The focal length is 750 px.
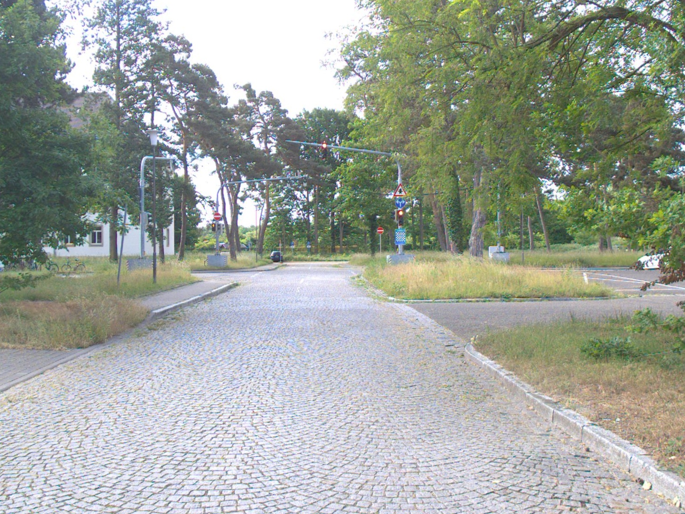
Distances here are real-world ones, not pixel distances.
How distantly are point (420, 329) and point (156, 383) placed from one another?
738cm

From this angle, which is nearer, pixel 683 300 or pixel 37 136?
pixel 683 300

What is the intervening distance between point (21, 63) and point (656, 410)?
12898 millimetres

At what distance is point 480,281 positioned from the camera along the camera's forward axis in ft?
81.0

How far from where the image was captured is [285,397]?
7737 mm

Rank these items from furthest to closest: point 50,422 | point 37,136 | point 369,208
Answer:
point 369,208 > point 37,136 > point 50,422

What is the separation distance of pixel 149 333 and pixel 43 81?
5782 millimetres

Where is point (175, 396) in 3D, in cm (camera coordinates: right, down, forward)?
(-178, 141, 796)

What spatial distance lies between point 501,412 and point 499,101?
562 centimetres

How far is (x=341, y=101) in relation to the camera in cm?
1356

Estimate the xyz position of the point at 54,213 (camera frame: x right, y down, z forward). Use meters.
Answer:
(-5.47, -0.79, 14.16)

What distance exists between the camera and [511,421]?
25.4ft

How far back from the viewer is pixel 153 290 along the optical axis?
81.9ft

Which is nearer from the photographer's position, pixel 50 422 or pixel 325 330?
pixel 50 422

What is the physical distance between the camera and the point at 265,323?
15.4m

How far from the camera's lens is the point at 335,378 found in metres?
8.94

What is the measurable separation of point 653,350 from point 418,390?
3.04 metres

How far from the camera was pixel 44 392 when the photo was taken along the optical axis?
28.8 ft

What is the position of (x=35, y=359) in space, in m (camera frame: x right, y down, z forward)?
(-4.72, 1.50, 11.48)

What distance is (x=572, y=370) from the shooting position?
8.27 meters

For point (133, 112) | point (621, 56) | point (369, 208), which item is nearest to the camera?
point (621, 56)

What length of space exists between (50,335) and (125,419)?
6.87m

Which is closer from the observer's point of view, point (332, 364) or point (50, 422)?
point (50, 422)
